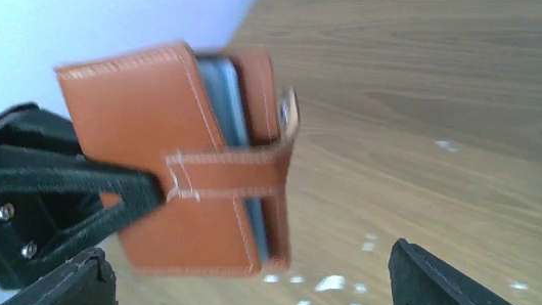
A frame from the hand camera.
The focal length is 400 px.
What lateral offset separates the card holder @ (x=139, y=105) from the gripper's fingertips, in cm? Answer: 4cm left
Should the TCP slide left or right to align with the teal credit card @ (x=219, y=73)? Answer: Left
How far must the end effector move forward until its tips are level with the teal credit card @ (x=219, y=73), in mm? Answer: Roughly 64mm
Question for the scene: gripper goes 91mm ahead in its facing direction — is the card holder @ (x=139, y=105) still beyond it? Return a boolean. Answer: False
